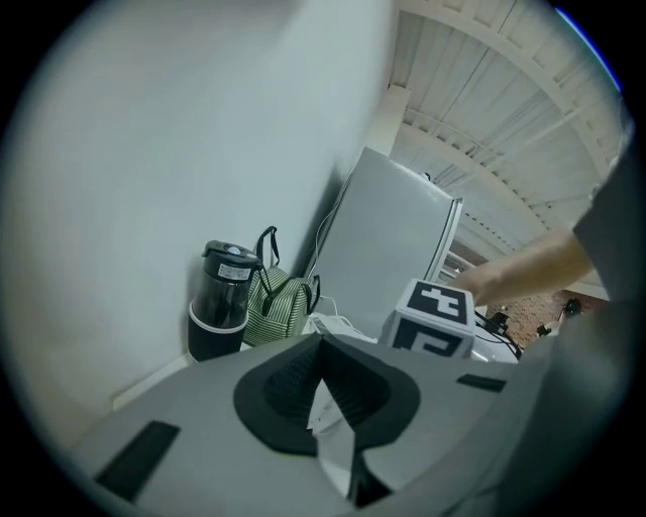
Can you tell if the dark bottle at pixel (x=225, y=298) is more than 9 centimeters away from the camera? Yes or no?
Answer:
yes
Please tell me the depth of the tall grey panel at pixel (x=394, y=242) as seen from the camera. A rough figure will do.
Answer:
71 centimeters, roughly.
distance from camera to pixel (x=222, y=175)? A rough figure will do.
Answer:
About 22 centimeters from the camera.
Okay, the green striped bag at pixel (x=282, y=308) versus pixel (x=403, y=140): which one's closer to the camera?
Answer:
The green striped bag at pixel (x=282, y=308) is nearer.
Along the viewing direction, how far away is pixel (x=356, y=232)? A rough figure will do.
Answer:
It's about 72 centimeters away.
